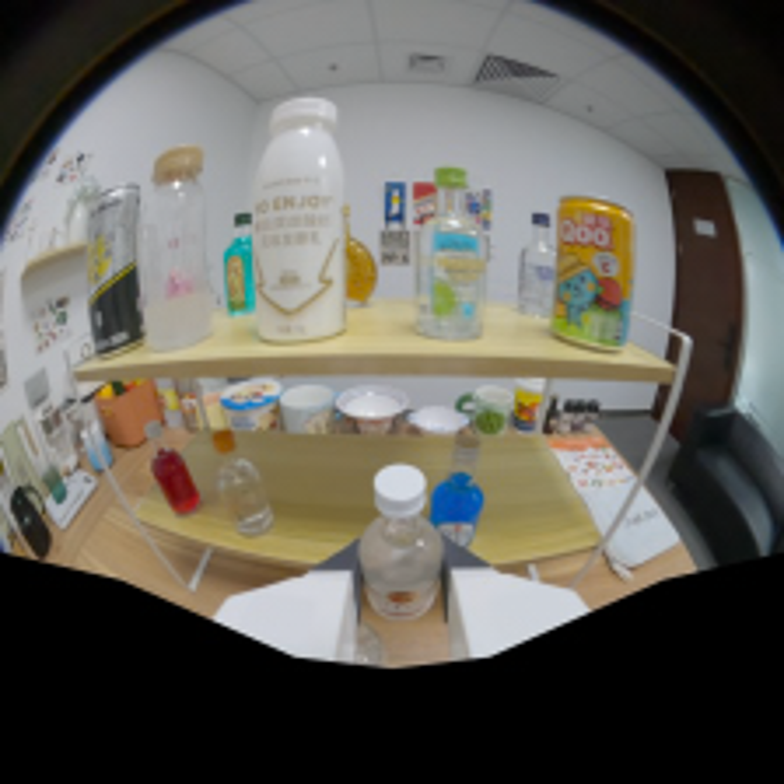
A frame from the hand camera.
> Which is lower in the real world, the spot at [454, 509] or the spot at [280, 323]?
the spot at [454, 509]
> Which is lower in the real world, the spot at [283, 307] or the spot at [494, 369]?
the spot at [494, 369]
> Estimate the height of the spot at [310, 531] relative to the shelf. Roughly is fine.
about 0 centimetres
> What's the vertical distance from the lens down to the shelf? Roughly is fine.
about 21 centimetres
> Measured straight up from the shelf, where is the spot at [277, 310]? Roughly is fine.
about 19 centimetres
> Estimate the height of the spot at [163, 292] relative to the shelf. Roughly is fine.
about 21 centimetres
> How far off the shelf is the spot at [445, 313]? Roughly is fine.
about 18 centimetres
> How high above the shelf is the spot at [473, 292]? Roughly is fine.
about 20 centimetres
